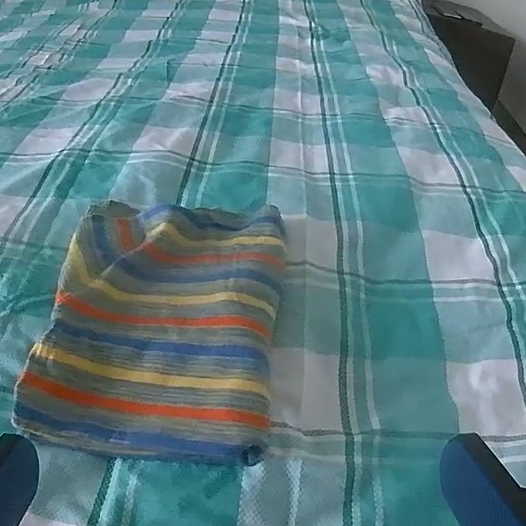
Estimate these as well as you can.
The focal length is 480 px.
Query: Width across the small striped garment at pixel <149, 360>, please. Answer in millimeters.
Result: 166mm.
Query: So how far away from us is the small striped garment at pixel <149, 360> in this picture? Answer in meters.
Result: 0.339m.
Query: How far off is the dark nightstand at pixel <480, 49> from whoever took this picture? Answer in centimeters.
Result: 128.9cm.
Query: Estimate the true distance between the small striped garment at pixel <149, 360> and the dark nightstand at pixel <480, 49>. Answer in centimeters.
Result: 157.5cm.
